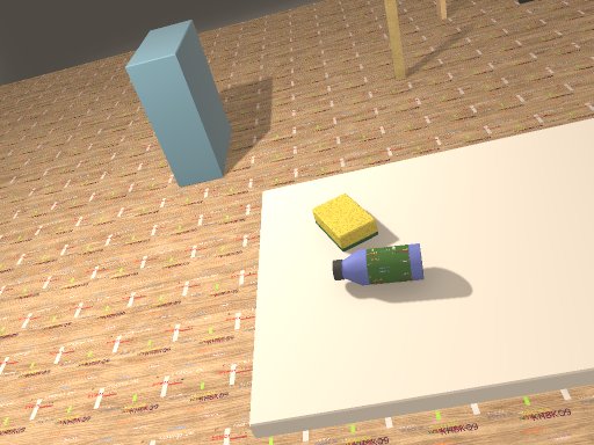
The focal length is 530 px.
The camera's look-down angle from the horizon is 35 degrees.
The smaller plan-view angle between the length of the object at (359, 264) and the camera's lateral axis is 7 degrees.
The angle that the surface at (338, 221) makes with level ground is 0 degrees.
